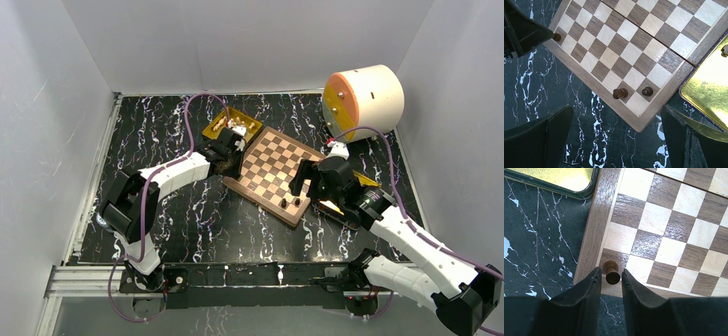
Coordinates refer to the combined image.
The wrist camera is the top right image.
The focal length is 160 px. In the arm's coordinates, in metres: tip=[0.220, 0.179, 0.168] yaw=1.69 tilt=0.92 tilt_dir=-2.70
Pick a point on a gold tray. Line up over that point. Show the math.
Gold tray: at (718, 88)
Where the gripper would land: (648, 98)
Gap right in the picture ≈ 0.106 m
Gap up in the picture ≈ 0.017 m
Picture right, in the arm's axes = (cos(yaw), sin(yaw)) = (cos(1.69), sin(1.69)) = (-0.119, 0.993)
Picture up, in the arm's axes = (-sin(yaw), cos(yaw)) = (-0.993, -0.119)
Move = gap right × picture right + gap up × picture up = 0.106 × (-0.119, 0.993) + 0.017 × (-0.993, -0.119) = (-0.029, 0.103) m
Goal = tip + move = (0.220, 0.179) + (-0.029, 0.103) = (0.191, 0.282) m
Length of the move = √((-0.029)² + 0.103²) = 0.107 m
Lined up already (within 0.02 m)? 0.107 ≥ 0.02, so no
